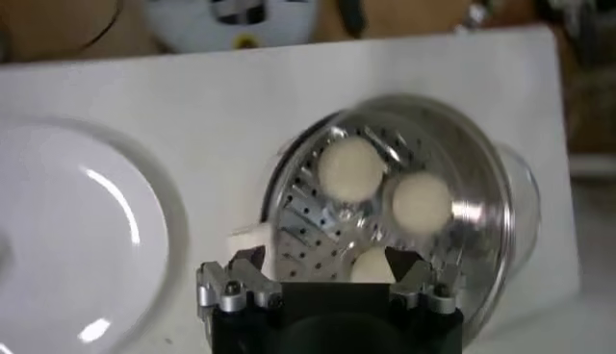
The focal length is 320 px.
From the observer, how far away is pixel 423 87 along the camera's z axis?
1.896 feet

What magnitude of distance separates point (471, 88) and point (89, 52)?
1171mm

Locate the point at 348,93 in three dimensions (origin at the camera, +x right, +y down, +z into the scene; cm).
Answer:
(6.3, -14.7, 53.8)

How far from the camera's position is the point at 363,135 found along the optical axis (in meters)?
0.392

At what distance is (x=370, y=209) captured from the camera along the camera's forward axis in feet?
1.300

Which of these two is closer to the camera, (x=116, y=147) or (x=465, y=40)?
(x=116, y=147)

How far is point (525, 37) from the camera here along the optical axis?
2.114ft

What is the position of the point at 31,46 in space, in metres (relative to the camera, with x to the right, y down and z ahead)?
(-0.900, -0.430, 1.018)

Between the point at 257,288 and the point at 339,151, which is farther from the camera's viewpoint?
the point at 339,151

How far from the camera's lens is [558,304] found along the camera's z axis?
0.682 metres

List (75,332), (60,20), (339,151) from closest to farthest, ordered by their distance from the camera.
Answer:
(339,151), (75,332), (60,20)

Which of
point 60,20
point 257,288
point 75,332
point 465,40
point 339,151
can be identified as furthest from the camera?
point 60,20

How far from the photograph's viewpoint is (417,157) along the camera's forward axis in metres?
0.414

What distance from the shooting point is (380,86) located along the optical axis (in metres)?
0.555

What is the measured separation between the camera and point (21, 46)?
101.2 cm

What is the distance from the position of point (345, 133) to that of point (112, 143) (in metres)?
0.321

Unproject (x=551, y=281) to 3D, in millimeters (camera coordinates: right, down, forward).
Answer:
(510, 214, 673)

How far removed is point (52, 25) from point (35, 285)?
101.5cm

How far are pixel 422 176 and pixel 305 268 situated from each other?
0.600 feet

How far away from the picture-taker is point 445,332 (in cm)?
13.7

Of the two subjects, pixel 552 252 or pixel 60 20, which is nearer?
pixel 552 252

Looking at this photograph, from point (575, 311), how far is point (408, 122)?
2.003 feet

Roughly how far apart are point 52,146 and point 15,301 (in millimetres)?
205
